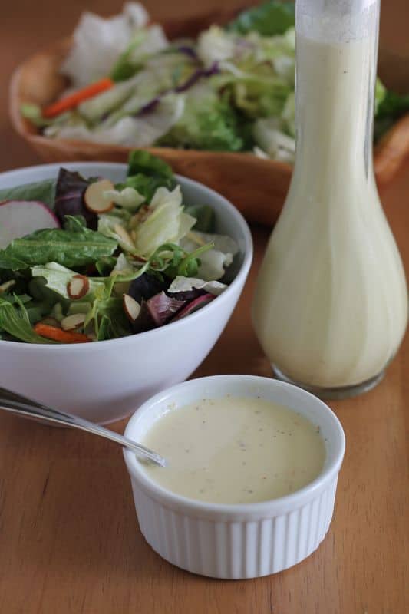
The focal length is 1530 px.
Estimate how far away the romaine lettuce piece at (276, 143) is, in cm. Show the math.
Endpoints: (274, 120), (274, 160)
True size ≈ 2.4 cm
Size in the image = 160 - 120 = 40 px
Depth = focal length * true size / size in the image = 1530 * 2.4 / 40 = 91.8 cm
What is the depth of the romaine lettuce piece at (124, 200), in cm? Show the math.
Endpoints: (104, 191), (143, 203)
True size ≈ 2.1 cm
Size in the image = sqrt((143 - 104)^2 + (203 - 191)^2) = 41 px
Depth = focal length * true size / size in the image = 1530 * 2.1 / 41 = 78.4 cm
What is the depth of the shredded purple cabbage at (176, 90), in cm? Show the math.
Endpoints: (134, 115), (217, 64)
True size ≈ 6.3 cm
Size in the image = sqrt((217 - 134)^2 + (115 - 64)^2) = 97 px
Depth = focal length * true size / size in the image = 1530 * 6.3 / 97 = 99.4 cm
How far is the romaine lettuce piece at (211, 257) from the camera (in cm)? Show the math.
Endpoints: (181, 246), (237, 246)
True size ≈ 2.9 cm
Size in the image = 237 - 181 = 56 px
Depth = focal length * true size / size in the image = 1530 * 2.9 / 56 = 79.2 cm
